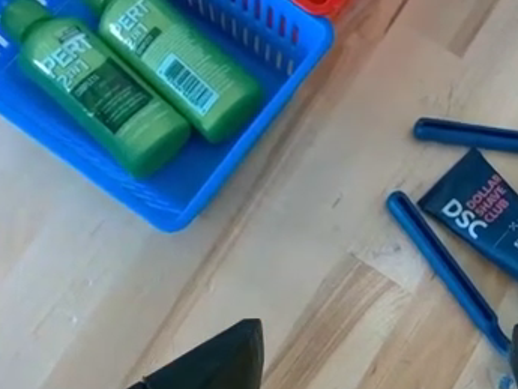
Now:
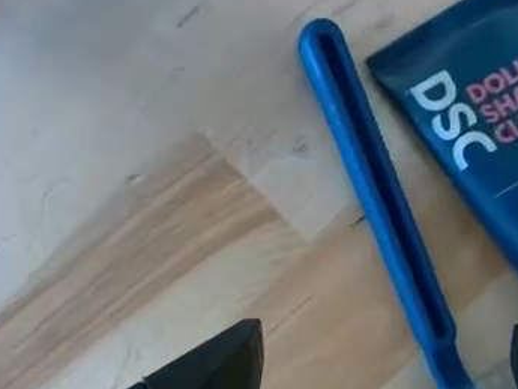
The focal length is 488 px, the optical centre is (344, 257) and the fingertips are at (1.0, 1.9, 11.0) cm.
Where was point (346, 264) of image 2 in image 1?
[432, 299]
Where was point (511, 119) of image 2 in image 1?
[489, 211]
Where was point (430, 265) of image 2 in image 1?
[473, 286]
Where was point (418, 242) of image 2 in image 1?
[464, 276]
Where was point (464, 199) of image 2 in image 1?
[480, 252]
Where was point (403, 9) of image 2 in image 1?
[426, 178]
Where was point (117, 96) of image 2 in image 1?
[311, 244]
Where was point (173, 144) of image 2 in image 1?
[339, 260]
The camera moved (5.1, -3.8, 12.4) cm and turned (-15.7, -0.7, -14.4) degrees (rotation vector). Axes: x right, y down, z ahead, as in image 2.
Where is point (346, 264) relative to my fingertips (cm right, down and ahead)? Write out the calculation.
Same point in image 1: (432, 299)
Lens distortion: small
Without the rotation = (432, 299) rotated by (15.7, 0.7, 14.4) degrees = (442, 187)
Parallax in x = 442 - 346 = 96 px
Pixels from centre = 442 - 344 = 98 px
Depth = (focal length * move right - pixels from centre * move ahead) / parallax = (488 * 5.1 - 98 * 12.4) / 96 = (2488.8 - 1215.2) / 96 = 1273.6 / 96 = 13.3 cm
Right of the camera = (x - centre x) * depth / focal length = (346 - 344) * 13.3 / 488 = 0.1 cm
Down from the camera = (y - centre y) * depth / focal length = (264 - 257) * 13.3 / 488 = 0.2 cm
From the fingertips = (right, down, depth) - fingertips = (0.1, 0.2, 13.3) - (1.0, 1.9, 11.0) = (-0.9, -1.7, 2.3) cm
Between the fingers? no
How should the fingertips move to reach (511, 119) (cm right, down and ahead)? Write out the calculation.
Same point in image 1: (489, 211)
Lens distortion: small, but there's too little parallax to triangulate reliably
Estimated depth ~ 11.3 cm
Right of the camera = (x - centre x) * depth / focal length = (511 - 344) * 11.3 / 488 = 3.9 cm
Down from the camera = (y - centre y) * depth / focal length = (119 - 257) * 11.3 / 488 = -3.2 cm
From the fingertips = (right, down, depth) - fingertips = (3.9, -3.2, 11.3) - (1.0, 1.9, 11.0) = (2.9, -5.1, 0.3) cm
Between the fingers? no
